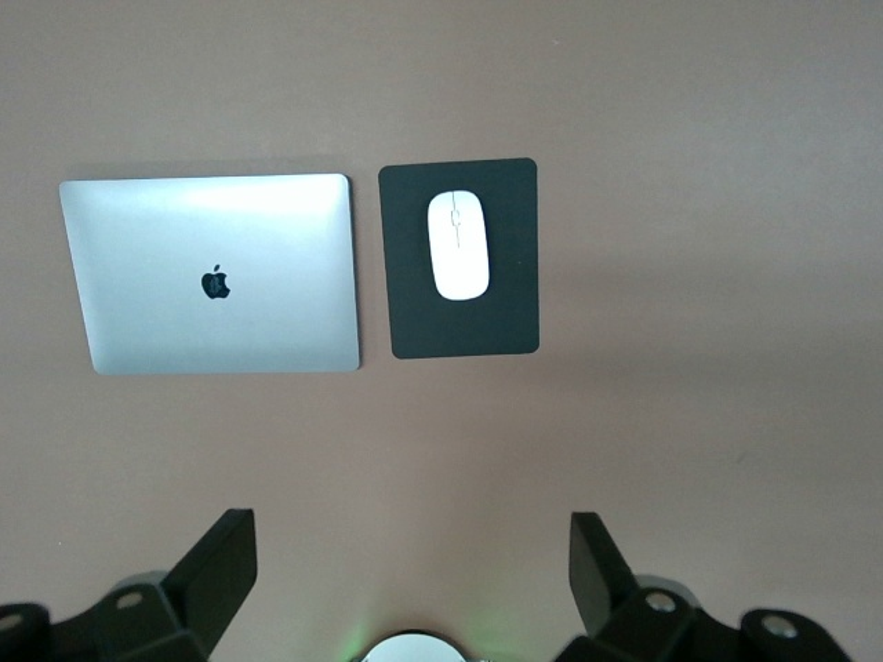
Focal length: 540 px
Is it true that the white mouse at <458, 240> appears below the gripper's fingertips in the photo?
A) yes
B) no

B

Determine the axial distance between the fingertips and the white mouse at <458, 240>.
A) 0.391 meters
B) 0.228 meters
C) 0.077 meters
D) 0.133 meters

A

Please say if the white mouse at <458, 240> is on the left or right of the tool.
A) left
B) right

B

